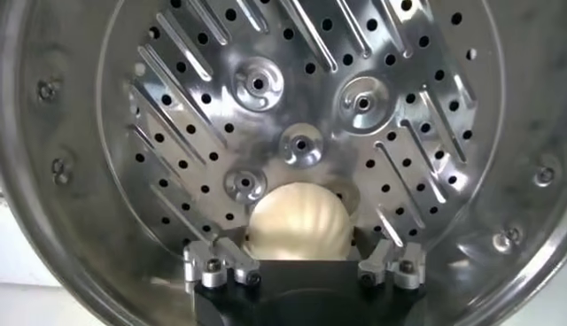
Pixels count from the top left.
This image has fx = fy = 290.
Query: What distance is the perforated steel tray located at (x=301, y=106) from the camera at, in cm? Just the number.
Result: 20.2
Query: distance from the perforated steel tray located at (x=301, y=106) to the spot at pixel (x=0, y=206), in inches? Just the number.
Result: 17.6
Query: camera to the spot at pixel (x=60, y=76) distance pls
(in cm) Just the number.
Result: 15.4
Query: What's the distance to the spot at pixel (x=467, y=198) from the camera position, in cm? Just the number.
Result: 22.3
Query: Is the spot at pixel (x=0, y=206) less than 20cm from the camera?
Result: Nope.
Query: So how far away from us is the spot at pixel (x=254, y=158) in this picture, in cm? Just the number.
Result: 21.6
